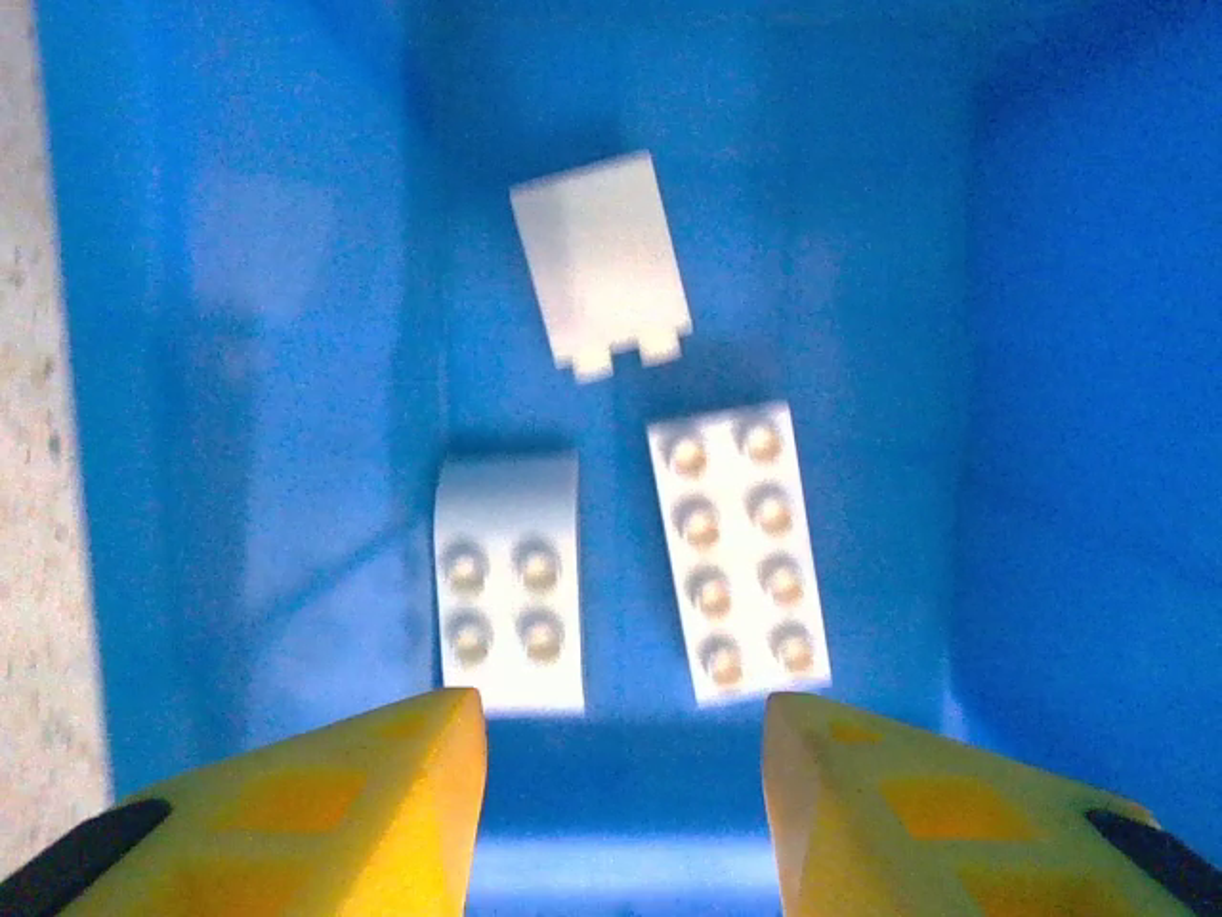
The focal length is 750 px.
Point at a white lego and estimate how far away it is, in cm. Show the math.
Pixel: (592, 224)
Opposite edges: (578, 170), (626, 349)
Size in the image = √((626 − 578)² + (349 − 170)²) = 185 px
Real size ≈ 4.0 cm
Distance from the camera = focal length × real size ÷ size in the image = 750 × 4.0 ÷ 185 = 16.2 cm
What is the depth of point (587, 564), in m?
0.184
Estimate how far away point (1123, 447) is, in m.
0.130
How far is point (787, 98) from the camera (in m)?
0.168
